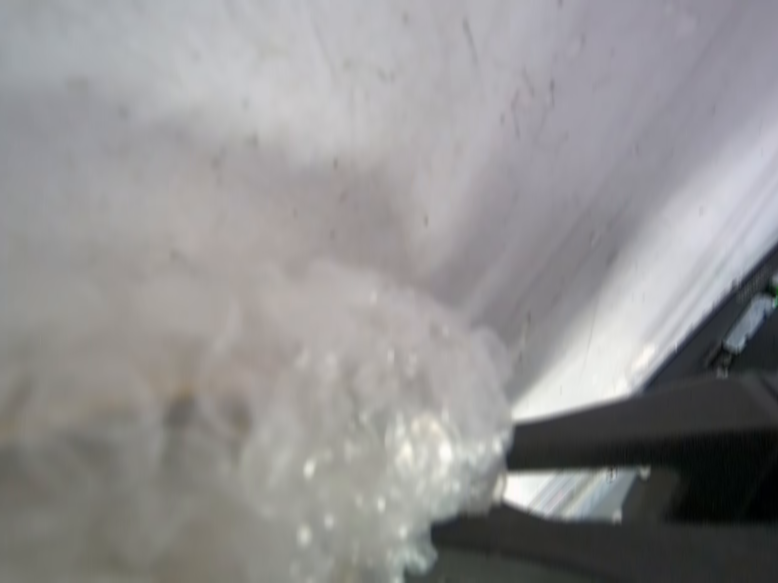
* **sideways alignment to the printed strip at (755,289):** 27.9 cm to the right
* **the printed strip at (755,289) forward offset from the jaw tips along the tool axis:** 20.6 cm
